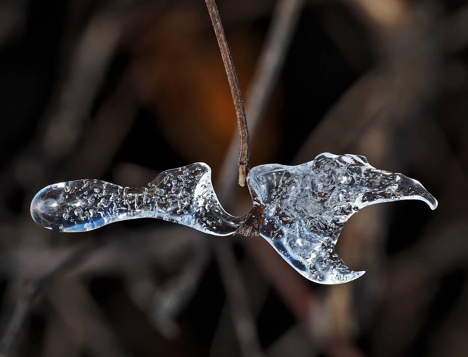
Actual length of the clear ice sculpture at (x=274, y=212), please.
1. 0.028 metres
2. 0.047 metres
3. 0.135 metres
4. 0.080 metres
4

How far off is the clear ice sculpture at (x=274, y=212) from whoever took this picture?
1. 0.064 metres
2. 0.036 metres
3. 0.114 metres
3

